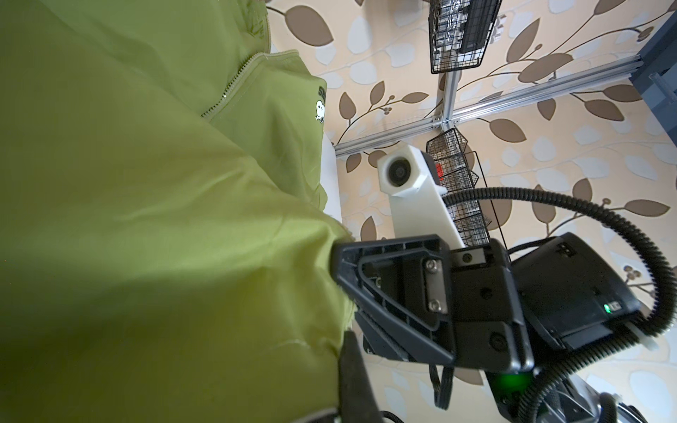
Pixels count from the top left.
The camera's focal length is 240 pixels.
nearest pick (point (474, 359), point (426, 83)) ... point (474, 359)
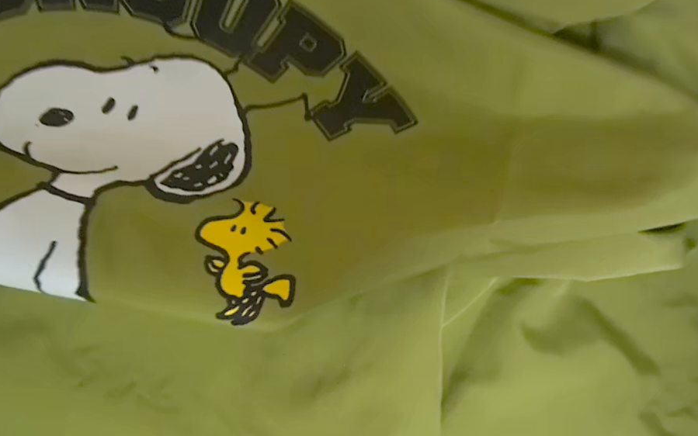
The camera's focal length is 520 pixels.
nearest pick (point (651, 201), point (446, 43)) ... point (651, 201)
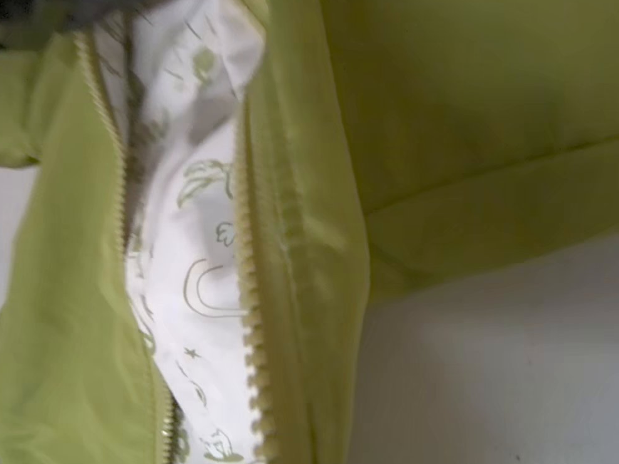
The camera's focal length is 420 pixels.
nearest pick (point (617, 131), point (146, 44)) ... point (617, 131)
